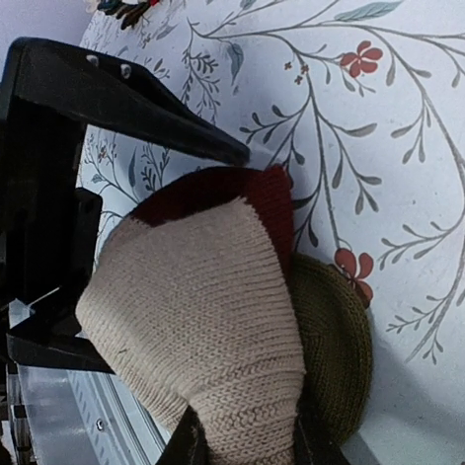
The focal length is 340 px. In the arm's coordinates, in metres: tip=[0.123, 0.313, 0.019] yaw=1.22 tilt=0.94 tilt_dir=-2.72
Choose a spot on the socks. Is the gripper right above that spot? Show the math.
Socks: at (206, 316)
Spot straight below the gripper: (286, 393)
Gap right in the image ≈ 0.007 m (as if seen from straight overhead; perspective puts the point's pixel left of the landing spot)
Gap up in the image ≈ 0.030 m
Image right, in the arm's axes = (cos(yaw), sin(yaw)) = (cos(1.22), sin(1.22)) = (0.344, 0.939)
Image up, in the arm's axes = (-sin(yaw), cos(yaw)) = (-0.939, 0.344)
Move = gap right * image right + gap up * image up = 0.007 * (0.344, 0.939) + 0.030 * (-0.939, 0.344) = (-0.026, 0.017) m
New position = tip + move = (0.123, 0.313) + (-0.026, 0.017) = (0.097, 0.330) m
Length of the move = sqrt((-0.026)^2 + 0.017^2) = 0.031 m
Lined up (within 0.02 m)? 0.031 >= 0.02, so no
